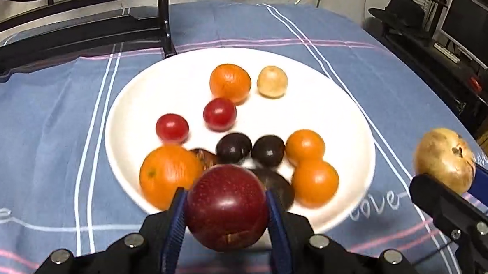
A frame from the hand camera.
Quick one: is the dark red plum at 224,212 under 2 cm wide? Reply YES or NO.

NO

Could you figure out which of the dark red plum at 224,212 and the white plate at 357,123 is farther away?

white plate

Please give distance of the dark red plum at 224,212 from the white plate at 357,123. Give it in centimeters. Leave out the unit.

20.4

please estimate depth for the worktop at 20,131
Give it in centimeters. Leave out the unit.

22.8

